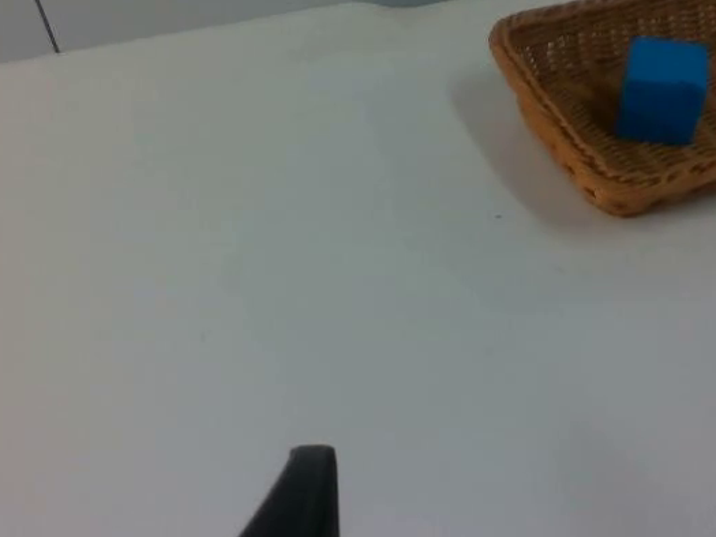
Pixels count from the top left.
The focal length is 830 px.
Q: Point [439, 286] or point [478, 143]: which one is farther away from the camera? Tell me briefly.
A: Probably point [478, 143].
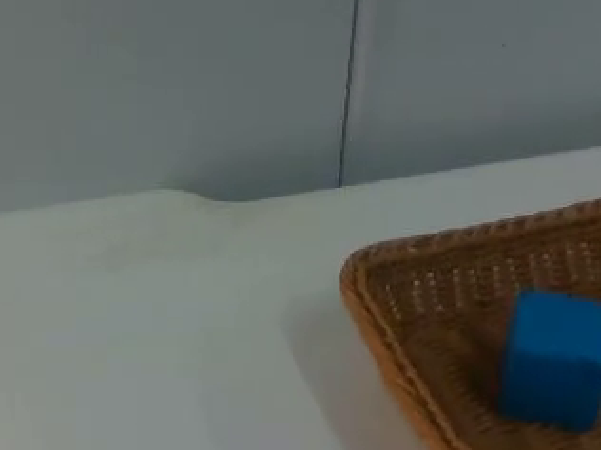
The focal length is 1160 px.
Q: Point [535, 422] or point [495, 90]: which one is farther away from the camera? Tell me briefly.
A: Probably point [495, 90].
